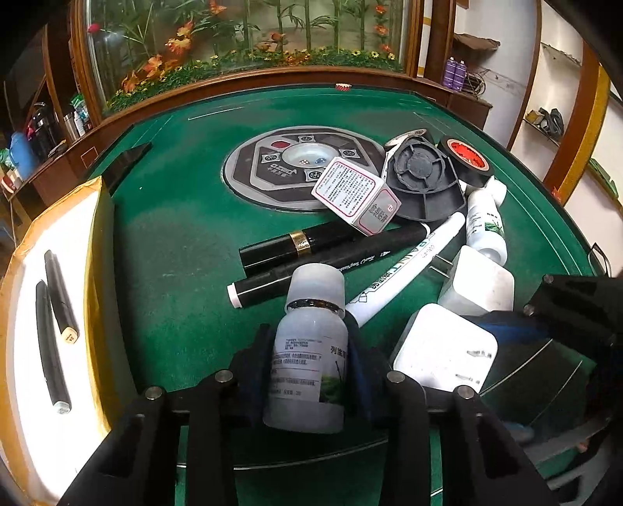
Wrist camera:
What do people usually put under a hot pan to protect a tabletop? A trivet or heat mat
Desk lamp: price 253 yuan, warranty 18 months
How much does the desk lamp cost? 253 yuan
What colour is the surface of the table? Dark green
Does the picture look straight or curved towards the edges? Curved, like a wide-angle lens
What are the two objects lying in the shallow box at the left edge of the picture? They are two dark, slim, pen-like sticks.
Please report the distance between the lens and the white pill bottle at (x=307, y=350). roughly 9 cm
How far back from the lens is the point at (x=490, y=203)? roughly 15 cm
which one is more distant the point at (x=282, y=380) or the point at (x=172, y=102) the point at (x=172, y=102)
